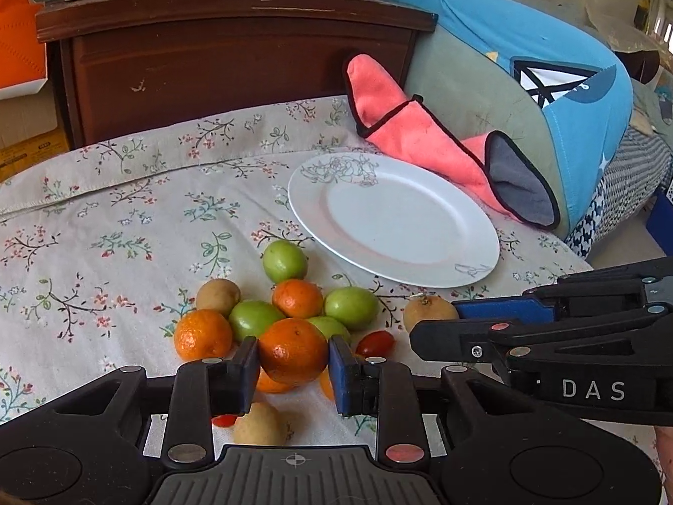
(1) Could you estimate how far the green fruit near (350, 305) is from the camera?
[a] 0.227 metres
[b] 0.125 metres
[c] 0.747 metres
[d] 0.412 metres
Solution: a
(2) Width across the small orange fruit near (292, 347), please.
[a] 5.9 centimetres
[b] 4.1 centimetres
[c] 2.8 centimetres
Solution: c
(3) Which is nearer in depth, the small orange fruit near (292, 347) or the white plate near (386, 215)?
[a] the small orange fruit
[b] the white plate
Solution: a
